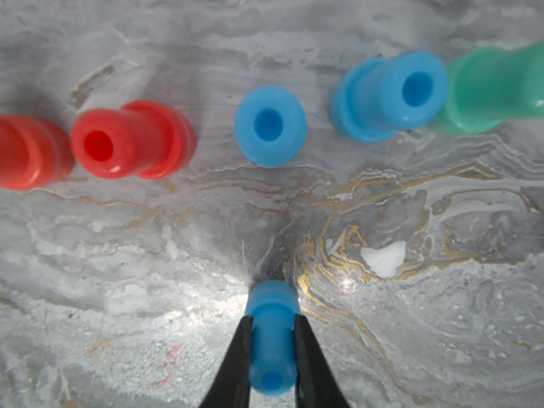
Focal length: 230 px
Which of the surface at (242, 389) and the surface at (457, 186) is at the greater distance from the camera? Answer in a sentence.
The surface at (457, 186) is further.

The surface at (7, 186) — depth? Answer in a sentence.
That's 0.083 metres.

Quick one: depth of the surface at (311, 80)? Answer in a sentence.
It's roughly 0.087 metres from the lens.

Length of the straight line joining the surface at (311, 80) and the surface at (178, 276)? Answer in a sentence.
I get 0.100 metres.

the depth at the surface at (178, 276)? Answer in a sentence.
I'd estimate 0.110 metres.

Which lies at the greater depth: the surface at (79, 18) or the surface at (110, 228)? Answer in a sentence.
The surface at (110, 228) is further.

